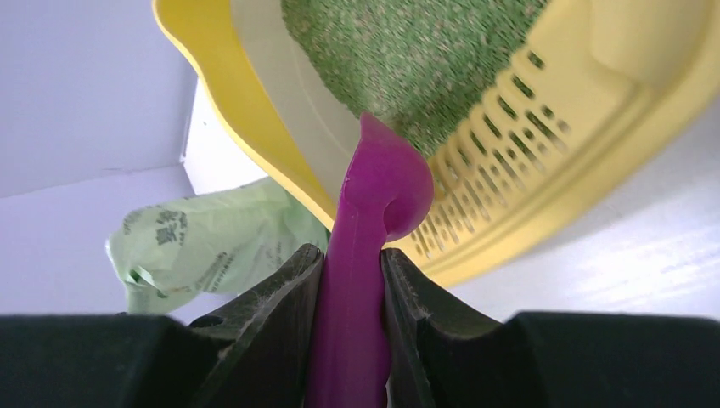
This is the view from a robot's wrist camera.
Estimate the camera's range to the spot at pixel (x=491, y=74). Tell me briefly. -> Roughly 23.7 centimetres from the viewpoint.
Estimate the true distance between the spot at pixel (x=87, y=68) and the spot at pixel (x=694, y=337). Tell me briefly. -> Close to 83.5 centimetres.
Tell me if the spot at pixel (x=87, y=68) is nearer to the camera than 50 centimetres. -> no
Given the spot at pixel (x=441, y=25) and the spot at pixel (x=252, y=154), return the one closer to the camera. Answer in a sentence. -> The spot at pixel (x=441, y=25) is in front.
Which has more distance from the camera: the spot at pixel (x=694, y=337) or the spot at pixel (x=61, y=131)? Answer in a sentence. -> It's the spot at pixel (x=61, y=131).
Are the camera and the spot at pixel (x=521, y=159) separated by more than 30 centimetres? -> no
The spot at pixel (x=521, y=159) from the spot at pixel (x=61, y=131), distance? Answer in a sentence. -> My estimate is 89.9 centimetres.
